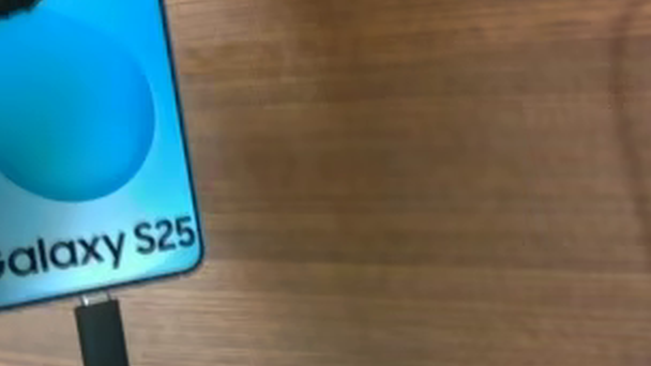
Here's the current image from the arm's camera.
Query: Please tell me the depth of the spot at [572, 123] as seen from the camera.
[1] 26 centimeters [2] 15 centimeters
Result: 1
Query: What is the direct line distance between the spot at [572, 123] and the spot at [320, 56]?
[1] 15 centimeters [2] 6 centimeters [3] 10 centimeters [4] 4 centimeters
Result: 3
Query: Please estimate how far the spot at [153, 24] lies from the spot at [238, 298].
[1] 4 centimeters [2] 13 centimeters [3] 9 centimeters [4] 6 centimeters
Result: 2
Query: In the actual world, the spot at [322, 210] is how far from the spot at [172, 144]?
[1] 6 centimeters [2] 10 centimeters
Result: 2
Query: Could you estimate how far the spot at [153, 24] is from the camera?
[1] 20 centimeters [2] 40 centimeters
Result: 1
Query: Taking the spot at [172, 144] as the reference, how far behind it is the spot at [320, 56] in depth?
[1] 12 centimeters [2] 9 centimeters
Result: 2
